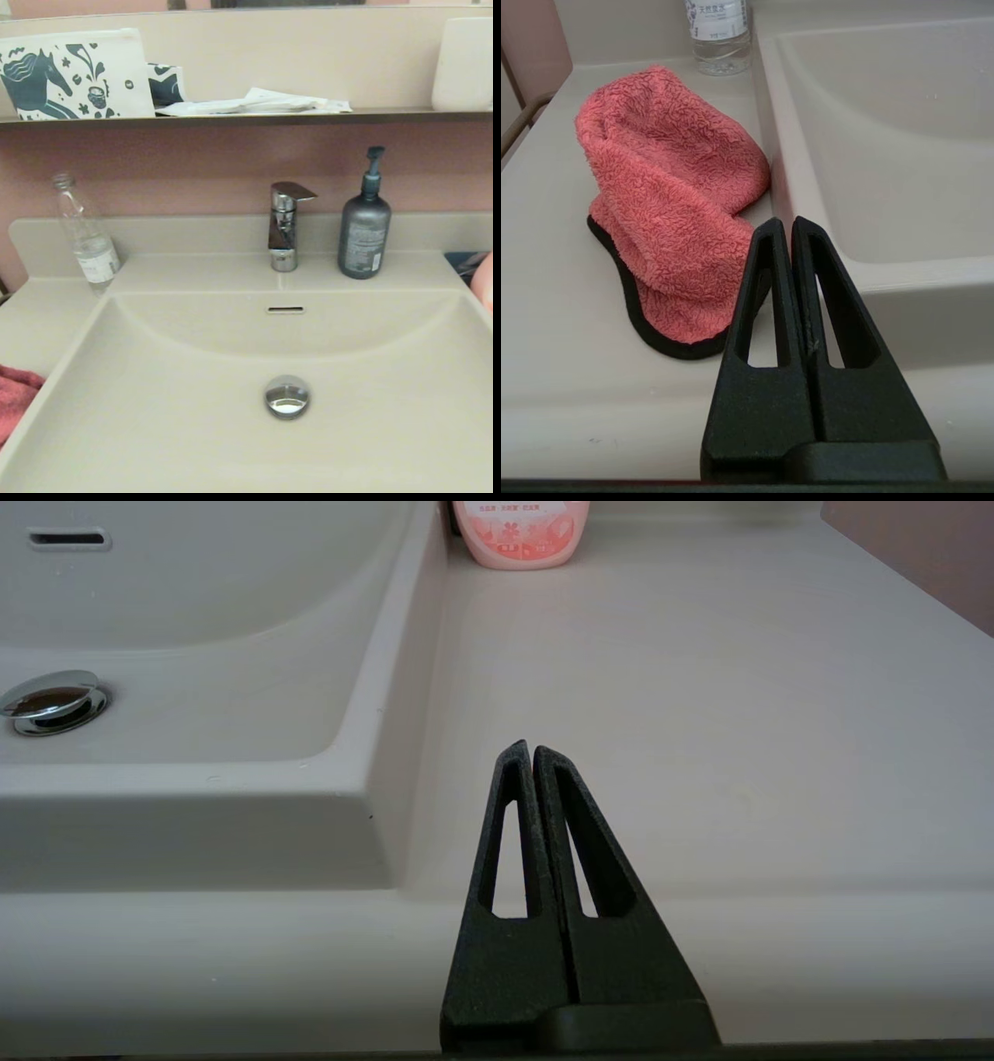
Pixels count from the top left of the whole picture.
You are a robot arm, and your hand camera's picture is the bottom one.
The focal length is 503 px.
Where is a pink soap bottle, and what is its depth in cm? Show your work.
Pixel: (520, 531)
Endpoints: (462, 535), (582, 535)
Size in pixels = 582 - 462 = 120 px
Actual size: about 9.3 cm
Depth = focal length * actual size / size in pixels = 503 * 9.3 / 120 = 39.0 cm
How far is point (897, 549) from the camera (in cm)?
52.4
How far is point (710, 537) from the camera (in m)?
0.441
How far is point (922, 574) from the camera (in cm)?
54.1
